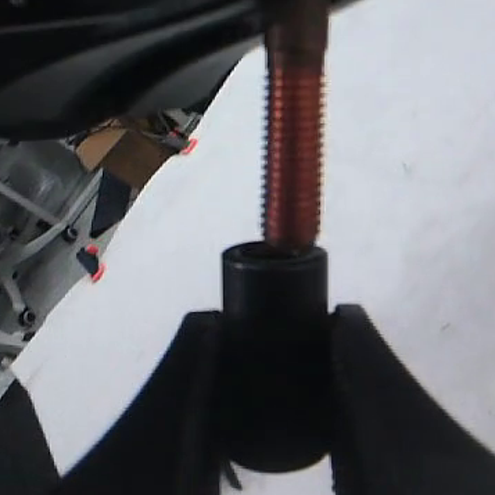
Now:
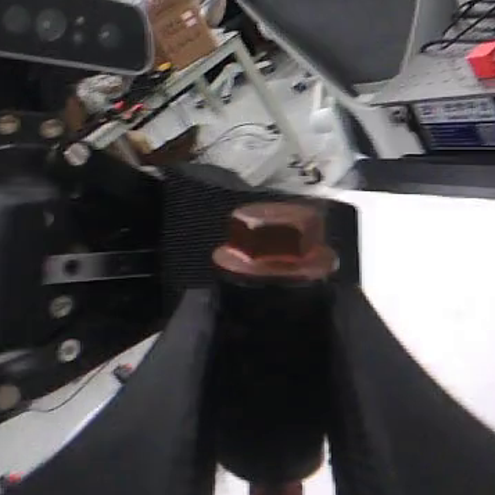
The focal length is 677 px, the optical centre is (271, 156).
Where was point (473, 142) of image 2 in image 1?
out of view
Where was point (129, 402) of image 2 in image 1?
on the gripper
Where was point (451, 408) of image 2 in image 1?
on the gripper
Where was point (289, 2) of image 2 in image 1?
out of view
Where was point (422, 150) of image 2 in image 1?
out of view
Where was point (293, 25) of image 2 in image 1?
out of view
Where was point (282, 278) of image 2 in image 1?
moved
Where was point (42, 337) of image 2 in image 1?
moved
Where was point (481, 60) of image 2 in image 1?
out of view
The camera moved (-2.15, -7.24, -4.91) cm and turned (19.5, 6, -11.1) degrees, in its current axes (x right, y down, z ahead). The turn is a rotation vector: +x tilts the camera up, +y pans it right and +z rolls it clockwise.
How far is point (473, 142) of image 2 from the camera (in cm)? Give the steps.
Same point in image 1: out of view, so can't triangulate
Estimated depth ≈ 78.6 cm
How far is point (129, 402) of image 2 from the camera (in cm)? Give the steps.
Same point in image 1: it moves with the camera, so can't triangulate
Estimated depth ≈ 8.8 cm
